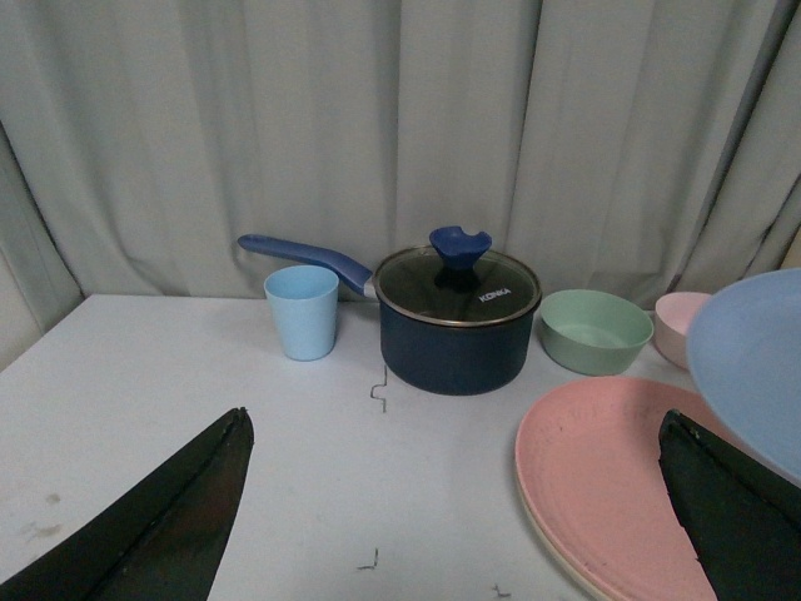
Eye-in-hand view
**Question:** Determine whether the pink plate near (601, 476) is within 30 centimetres of the end-effector fingertips. Return a boolean.
**Answer:** False

